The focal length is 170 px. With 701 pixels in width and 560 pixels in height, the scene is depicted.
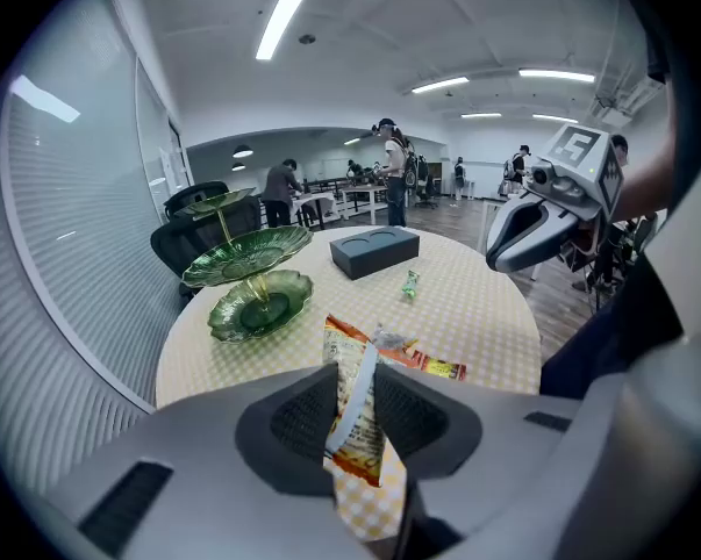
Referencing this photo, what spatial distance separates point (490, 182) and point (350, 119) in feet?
15.175

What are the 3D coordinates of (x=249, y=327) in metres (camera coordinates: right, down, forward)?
(-0.218, 0.102, 0.343)

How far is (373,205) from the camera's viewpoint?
334.7 cm

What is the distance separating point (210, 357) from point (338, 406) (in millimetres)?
354

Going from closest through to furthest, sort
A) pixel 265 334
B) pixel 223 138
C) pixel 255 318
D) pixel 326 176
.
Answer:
pixel 265 334
pixel 255 318
pixel 223 138
pixel 326 176

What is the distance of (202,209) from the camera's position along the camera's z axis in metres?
0.244

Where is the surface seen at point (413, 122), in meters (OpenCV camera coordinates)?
(1.760, -4.496, 3.803)

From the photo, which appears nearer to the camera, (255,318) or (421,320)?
(421,320)

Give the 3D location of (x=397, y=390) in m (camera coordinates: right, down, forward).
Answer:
(0.025, 0.060, 0.084)

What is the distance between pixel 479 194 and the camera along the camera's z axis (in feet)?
15.434

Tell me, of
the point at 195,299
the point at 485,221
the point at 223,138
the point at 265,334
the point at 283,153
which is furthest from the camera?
the point at 283,153

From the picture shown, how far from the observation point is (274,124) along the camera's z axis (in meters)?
2.547

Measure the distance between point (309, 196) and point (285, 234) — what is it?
2.853m

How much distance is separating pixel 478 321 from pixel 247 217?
3.104 ft

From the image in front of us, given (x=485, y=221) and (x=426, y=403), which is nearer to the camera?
(x=426, y=403)

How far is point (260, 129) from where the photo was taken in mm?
2472

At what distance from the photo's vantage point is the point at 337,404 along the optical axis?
0.102 metres

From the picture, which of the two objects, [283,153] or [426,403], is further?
[283,153]

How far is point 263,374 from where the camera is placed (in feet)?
0.862

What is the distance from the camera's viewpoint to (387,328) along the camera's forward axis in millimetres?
319

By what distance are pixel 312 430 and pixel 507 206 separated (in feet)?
0.972

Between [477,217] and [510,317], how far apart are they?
4298mm

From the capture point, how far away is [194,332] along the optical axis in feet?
1.178
